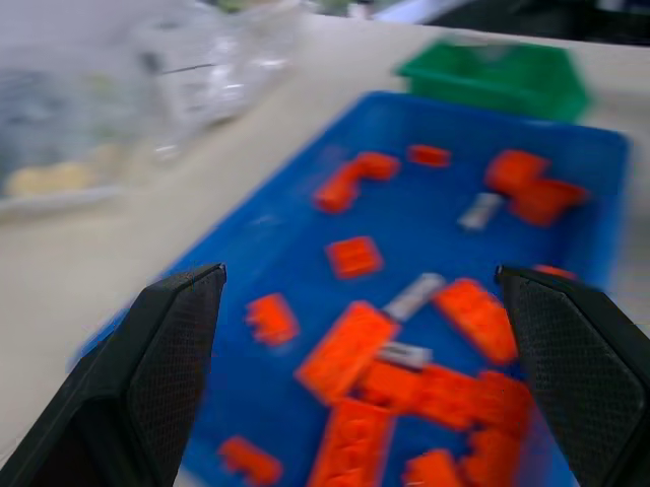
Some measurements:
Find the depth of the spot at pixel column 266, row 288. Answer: 11.8 inches
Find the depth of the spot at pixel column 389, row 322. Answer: 9.9 inches
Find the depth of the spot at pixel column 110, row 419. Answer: 2.3 inches
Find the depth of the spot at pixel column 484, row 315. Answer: 10.0 inches
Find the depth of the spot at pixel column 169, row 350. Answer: 2.7 inches
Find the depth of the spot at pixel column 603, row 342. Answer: 2.5 inches
